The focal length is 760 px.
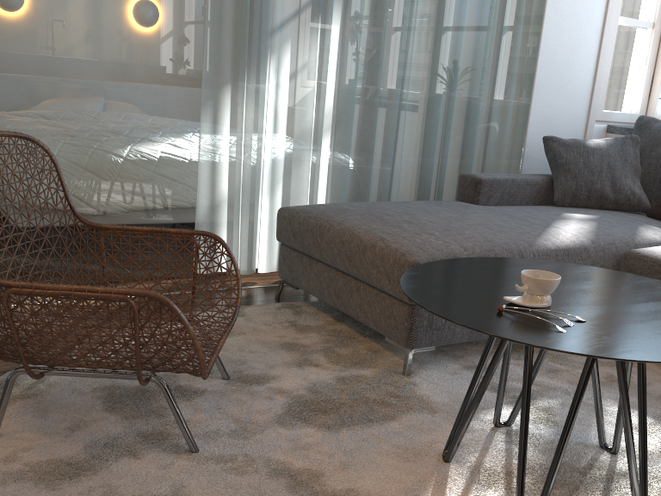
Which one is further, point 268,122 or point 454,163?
point 454,163

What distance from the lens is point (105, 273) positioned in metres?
2.37

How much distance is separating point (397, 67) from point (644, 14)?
3821 centimetres

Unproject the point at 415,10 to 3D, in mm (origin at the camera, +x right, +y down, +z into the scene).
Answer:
(387, -1072, 3558)

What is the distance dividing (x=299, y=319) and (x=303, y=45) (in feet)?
3.86

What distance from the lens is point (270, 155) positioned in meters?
3.35

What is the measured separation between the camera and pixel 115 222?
3.06 metres

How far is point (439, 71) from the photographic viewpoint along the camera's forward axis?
3703mm

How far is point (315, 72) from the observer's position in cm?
337

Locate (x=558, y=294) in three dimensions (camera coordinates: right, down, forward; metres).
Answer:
(0.56, 0.11, 1.85)

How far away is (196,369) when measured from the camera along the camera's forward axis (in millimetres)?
1799

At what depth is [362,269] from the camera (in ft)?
8.67

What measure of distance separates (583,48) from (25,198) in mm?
3091

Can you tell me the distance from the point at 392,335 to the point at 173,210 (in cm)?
115

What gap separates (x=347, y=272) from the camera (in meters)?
2.75

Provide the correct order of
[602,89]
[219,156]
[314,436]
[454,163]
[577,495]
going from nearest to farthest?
[577,495], [314,436], [219,156], [454,163], [602,89]

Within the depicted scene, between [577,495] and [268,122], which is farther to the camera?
[268,122]

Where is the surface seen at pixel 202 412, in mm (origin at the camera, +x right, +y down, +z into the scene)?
(-356, 459, 2103)

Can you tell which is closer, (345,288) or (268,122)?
(345,288)

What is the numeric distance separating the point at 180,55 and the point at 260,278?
3.28ft

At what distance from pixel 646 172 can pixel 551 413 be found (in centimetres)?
188

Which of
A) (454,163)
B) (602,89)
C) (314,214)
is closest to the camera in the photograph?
(314,214)

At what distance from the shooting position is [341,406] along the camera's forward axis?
2208 mm
